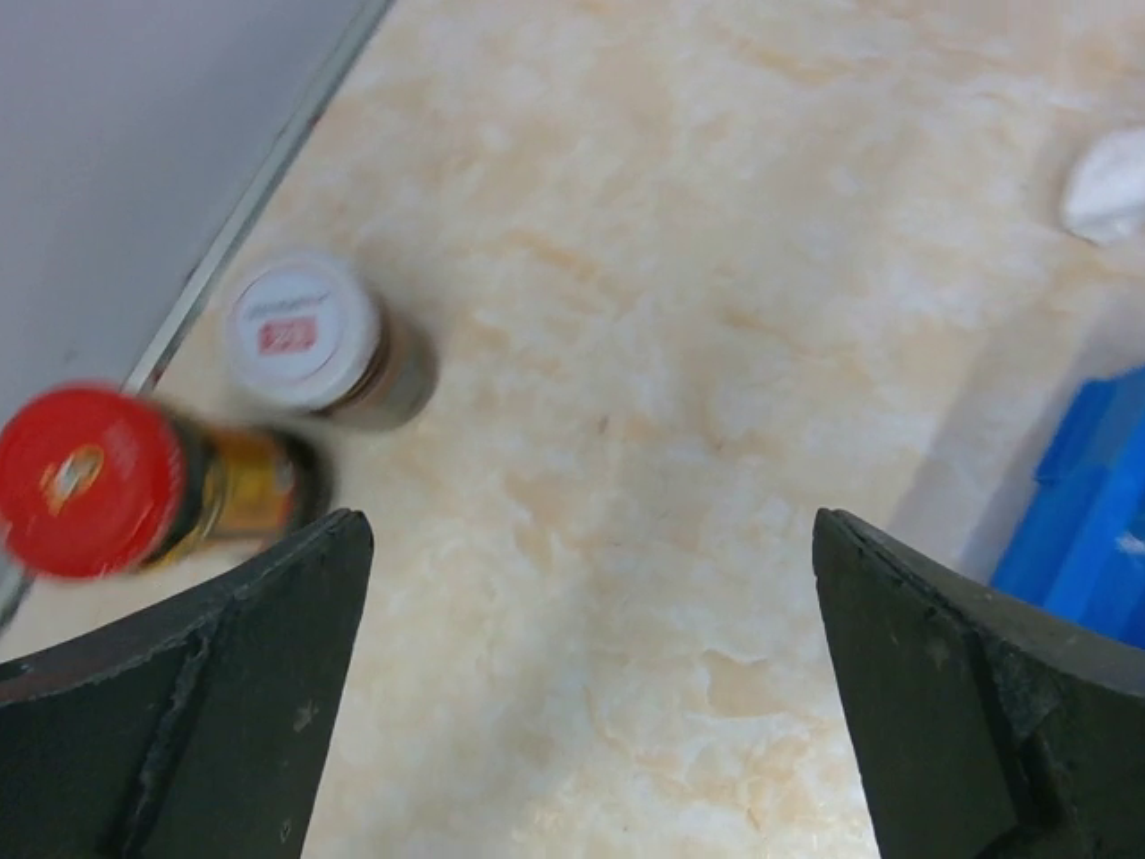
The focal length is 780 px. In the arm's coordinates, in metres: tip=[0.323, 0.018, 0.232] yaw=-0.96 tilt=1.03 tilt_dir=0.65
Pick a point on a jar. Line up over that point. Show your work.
Jar: pixel (126, 484)
Going straight down, the gripper lands at: (617, 544)
Error right in the picture ≈ -0.156 m
Error up in the picture ≈ 0.018 m
Picture right, in the arm's axes = (cos(yaw), sin(yaw)) = (cos(-0.96), sin(-0.96)) = (0.574, -0.819)
Picture up, in the arm's axes = (-sin(yaw), cos(yaw)) = (0.819, 0.574)
Move = error right · picture right + error up · picture up = -0.156 · (0.574, -0.819) + 0.018 · (0.819, 0.574) = (-0.075, 0.138) m
Target = tip + move = (0.323, 0.018) + (-0.075, 0.138) = (0.248, 0.156) m
Distance to move = √((-0.075)² + 0.138²) = 0.157 m
Already lined up (within 0.02 m)? 0.157 ≥ 0.02, so no
